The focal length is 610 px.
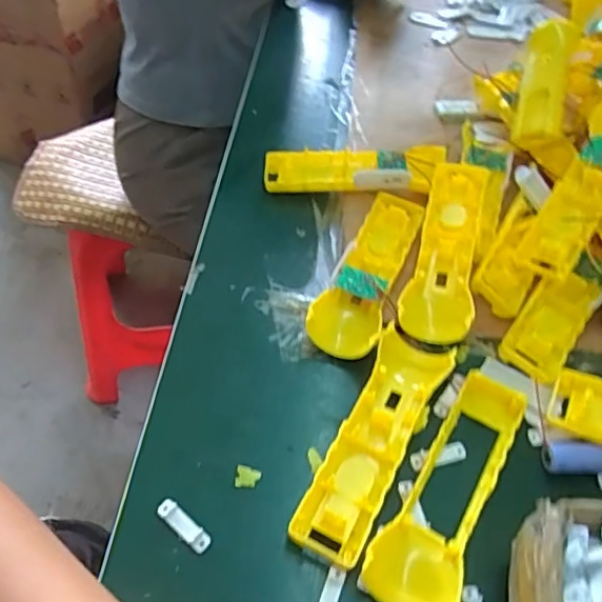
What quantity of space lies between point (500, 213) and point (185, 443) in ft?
1.052

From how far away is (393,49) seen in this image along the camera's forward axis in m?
0.733

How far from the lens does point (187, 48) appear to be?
0.757 metres

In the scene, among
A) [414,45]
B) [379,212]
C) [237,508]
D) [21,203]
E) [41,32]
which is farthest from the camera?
[41,32]

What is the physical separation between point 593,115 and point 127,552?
0.485 metres

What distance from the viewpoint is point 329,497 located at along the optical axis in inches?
14.31

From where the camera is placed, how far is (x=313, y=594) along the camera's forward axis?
34.7 cm

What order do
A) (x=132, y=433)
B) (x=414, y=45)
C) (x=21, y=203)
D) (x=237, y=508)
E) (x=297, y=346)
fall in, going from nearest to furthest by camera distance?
(x=237, y=508), (x=297, y=346), (x=414, y=45), (x=21, y=203), (x=132, y=433)

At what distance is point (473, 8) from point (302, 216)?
1.513 feet

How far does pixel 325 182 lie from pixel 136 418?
0.844m

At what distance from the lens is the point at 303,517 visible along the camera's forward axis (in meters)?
0.353

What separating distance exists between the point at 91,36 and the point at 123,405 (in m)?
0.898

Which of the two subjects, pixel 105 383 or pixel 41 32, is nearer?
pixel 105 383

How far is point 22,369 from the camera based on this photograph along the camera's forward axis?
128.3 centimetres

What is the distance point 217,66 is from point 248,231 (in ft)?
1.113

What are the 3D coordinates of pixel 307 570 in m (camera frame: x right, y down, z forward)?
(0.004, 0.159, 0.358)

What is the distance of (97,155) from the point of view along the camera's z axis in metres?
1.015

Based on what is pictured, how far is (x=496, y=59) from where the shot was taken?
0.695 metres

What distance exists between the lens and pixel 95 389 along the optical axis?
4.067ft

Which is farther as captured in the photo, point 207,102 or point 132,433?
point 132,433

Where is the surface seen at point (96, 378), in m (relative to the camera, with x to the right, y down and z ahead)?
(-0.418, 0.158, 1.242)

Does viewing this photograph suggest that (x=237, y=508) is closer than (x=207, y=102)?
Yes

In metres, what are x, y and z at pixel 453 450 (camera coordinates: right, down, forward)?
(0.100, 0.099, 0.401)
